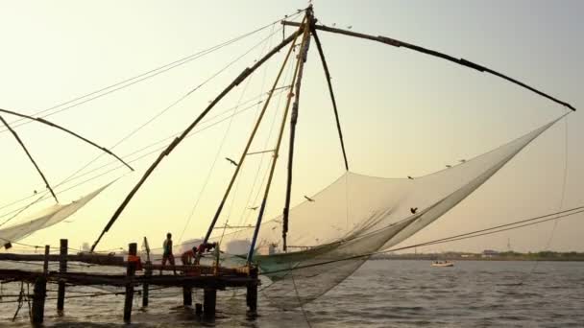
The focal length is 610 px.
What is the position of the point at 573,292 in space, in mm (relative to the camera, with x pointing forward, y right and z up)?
(49312, 22670, -10312)

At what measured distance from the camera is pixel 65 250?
1961 centimetres

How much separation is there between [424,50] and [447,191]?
4.14 metres

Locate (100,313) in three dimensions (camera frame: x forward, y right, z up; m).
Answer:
(26.33, -8.23, -6.41)

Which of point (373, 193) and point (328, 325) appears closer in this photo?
point (373, 193)

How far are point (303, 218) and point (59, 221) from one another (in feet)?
24.6

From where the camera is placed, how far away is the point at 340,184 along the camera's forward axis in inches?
724

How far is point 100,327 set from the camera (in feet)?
68.1

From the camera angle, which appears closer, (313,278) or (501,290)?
(313,278)

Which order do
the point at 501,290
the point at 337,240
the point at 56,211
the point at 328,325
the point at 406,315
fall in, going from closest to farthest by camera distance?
the point at 337,240 < the point at 56,211 < the point at 328,325 < the point at 406,315 < the point at 501,290

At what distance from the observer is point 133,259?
1919cm

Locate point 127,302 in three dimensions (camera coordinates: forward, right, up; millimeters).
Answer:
(20312, -5457, -4598)

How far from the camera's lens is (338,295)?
40562 mm

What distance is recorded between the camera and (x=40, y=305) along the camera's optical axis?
20.1m

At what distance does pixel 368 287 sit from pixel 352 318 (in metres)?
28.0

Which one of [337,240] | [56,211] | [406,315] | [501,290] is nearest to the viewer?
[337,240]

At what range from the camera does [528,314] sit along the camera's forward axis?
3036 cm

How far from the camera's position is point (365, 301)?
3659cm

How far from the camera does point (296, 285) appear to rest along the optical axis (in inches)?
670

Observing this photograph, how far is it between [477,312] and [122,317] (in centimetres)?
1734

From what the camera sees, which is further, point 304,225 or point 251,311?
point 251,311

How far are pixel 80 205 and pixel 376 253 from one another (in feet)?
31.2

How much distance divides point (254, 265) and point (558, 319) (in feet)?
55.1
